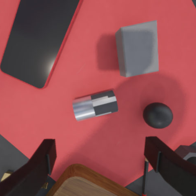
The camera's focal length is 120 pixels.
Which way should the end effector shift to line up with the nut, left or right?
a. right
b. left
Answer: a. right
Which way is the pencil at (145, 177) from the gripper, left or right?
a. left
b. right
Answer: b. right
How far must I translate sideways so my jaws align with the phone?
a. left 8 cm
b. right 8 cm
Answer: a. left 8 cm
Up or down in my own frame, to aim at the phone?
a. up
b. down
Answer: a. up
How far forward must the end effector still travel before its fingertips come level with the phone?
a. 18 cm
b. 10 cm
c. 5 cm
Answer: b. 10 cm
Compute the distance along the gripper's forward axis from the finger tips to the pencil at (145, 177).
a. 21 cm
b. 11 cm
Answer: b. 11 cm
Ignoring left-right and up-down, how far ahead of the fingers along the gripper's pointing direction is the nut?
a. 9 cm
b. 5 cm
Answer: a. 9 cm
